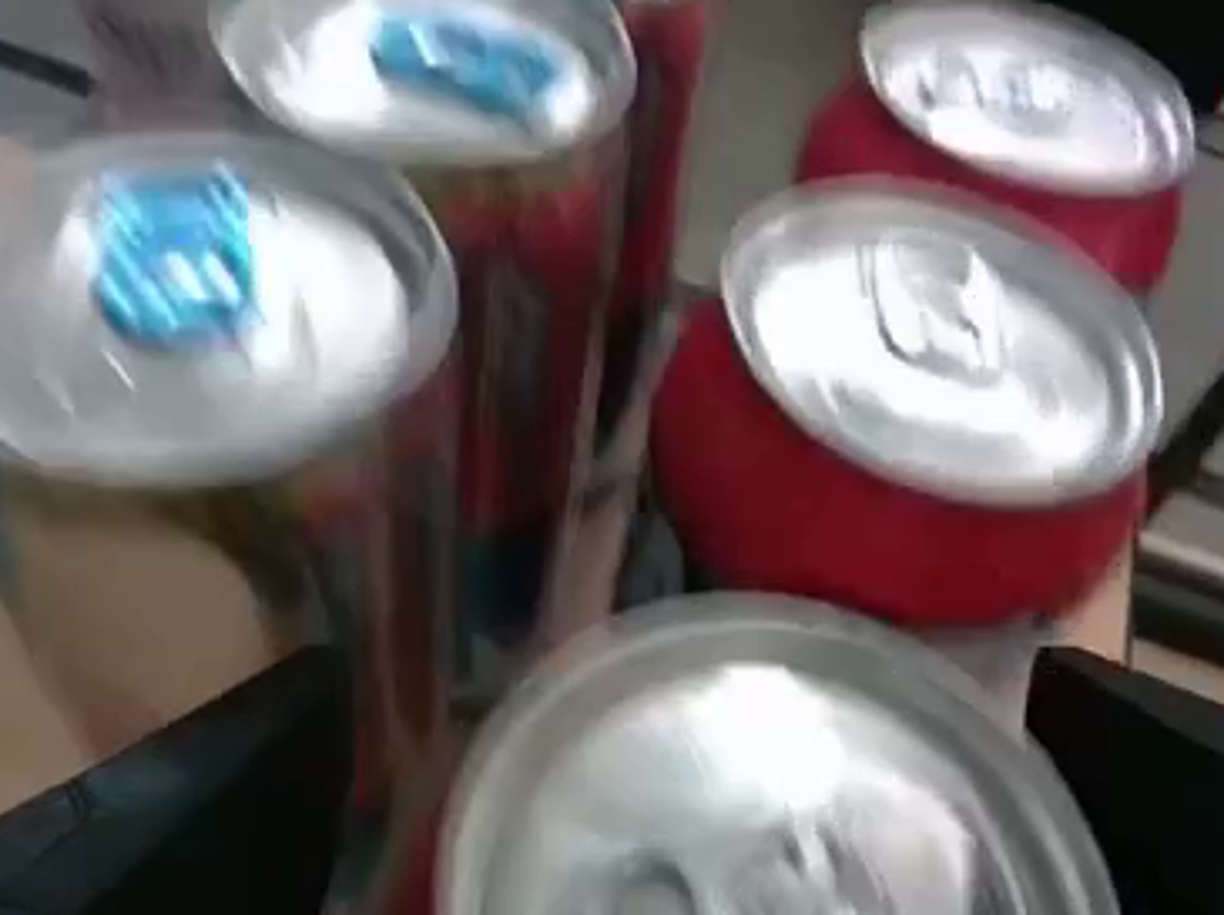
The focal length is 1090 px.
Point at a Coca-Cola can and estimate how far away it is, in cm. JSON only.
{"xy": [1007, 105], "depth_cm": 16.4}
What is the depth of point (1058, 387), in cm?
13.2
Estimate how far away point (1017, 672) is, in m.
0.140
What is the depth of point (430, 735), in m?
0.155
